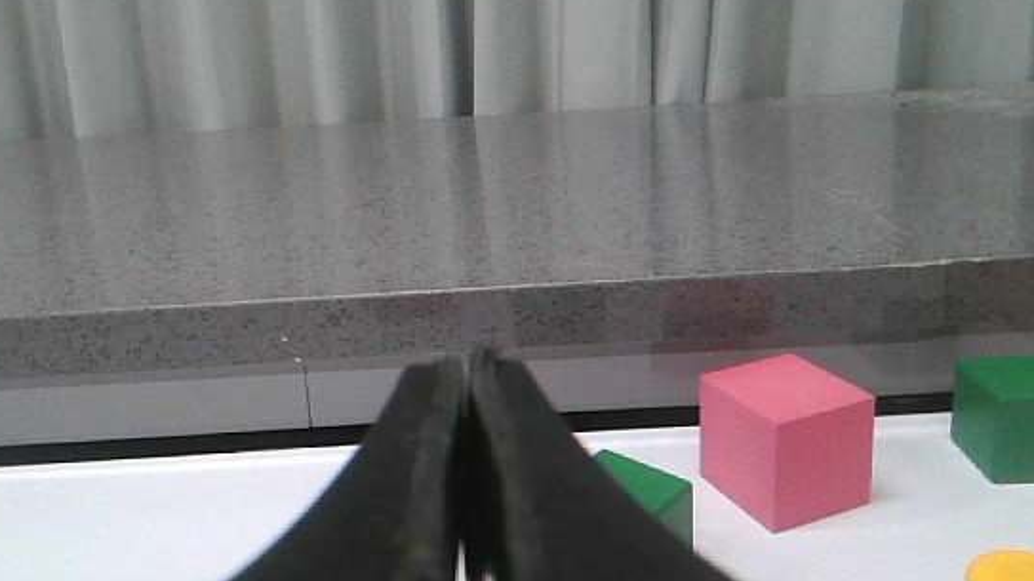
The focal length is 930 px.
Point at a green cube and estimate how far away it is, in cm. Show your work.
Pixel: (1014, 400)
Edge pixels: (1011, 357), (1011, 482)
Size in pixels = 482 - 357 = 125 px
Real size ≈ 6.6 cm
Distance = focal length × real size / size in pixels = 930 × 6.6 / 125 = 49.1 cm
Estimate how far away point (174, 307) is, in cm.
53.7
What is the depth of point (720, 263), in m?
0.546
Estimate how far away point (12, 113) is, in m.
1.158
